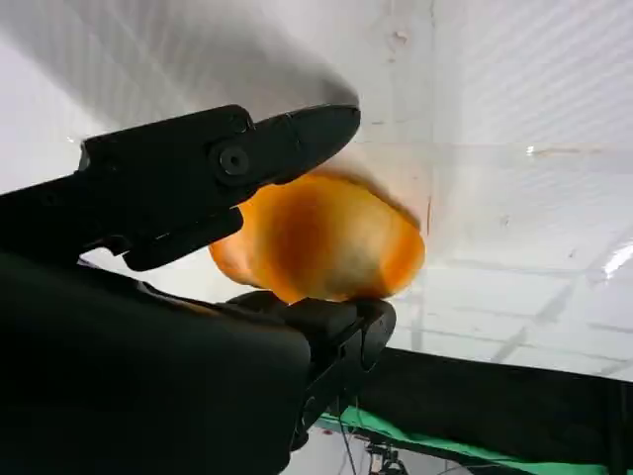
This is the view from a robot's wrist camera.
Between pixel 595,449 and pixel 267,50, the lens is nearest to pixel 267,50.
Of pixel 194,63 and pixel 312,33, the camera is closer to pixel 312,33.
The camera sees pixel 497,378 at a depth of 780 mm.
